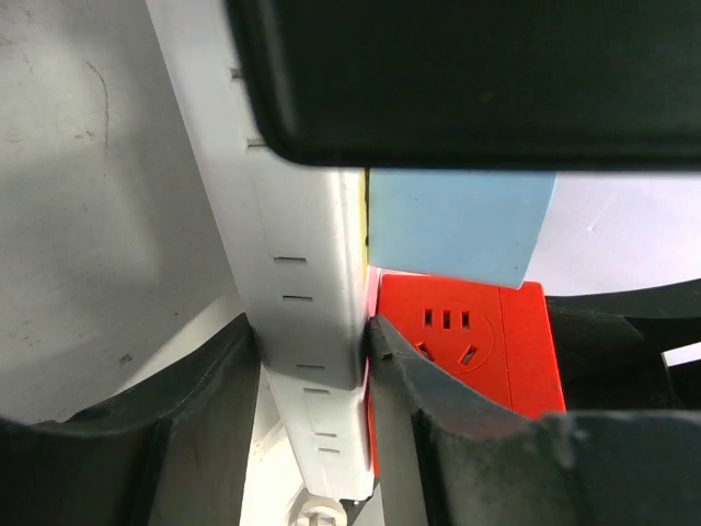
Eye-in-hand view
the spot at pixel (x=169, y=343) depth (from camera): 14.5cm
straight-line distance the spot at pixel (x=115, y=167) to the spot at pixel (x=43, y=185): 1.7cm
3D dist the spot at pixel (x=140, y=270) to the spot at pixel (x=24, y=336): 3.2cm
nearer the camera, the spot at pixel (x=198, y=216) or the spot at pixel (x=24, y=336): The spot at pixel (x=24, y=336)
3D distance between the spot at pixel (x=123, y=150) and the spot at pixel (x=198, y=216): 3.3cm
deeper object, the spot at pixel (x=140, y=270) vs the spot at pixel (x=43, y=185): The spot at pixel (x=140, y=270)
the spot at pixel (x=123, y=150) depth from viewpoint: 11.0cm
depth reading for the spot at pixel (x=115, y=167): 10.9cm
